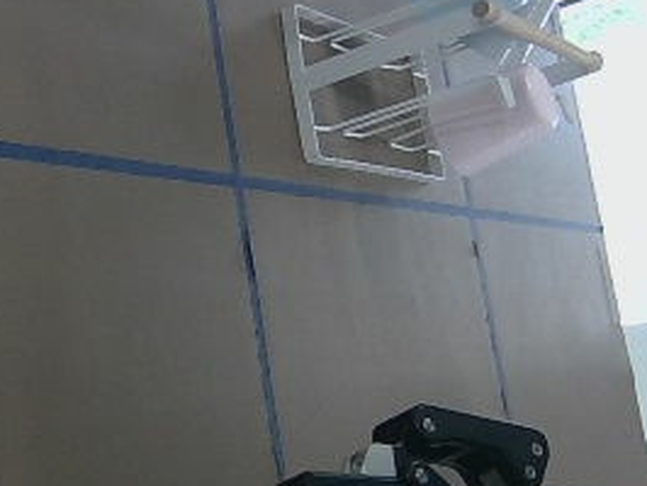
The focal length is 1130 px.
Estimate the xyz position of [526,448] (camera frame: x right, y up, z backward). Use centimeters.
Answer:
(7.6, -7.8, -44.2)

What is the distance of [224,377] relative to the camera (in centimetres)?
76.3

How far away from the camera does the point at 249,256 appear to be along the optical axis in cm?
81.9

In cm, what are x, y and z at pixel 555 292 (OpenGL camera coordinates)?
(25.8, -5.6, -131.6)

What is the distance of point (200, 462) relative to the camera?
721 mm

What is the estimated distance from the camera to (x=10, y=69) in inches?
25.51

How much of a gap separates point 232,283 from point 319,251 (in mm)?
126

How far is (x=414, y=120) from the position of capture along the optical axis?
1095 millimetres

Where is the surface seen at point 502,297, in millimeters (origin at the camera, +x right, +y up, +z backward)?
(180, -56, -1186)

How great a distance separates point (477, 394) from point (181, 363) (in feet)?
1.450

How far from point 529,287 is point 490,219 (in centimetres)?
10.1

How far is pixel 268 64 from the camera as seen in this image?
898 millimetres

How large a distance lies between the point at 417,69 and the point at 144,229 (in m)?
0.476

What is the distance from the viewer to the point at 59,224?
657 mm

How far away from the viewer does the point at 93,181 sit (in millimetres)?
690

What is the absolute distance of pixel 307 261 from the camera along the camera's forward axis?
886 mm

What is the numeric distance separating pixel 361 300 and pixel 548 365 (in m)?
0.385

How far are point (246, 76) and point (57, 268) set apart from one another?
0.915 feet

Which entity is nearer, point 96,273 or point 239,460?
point 96,273
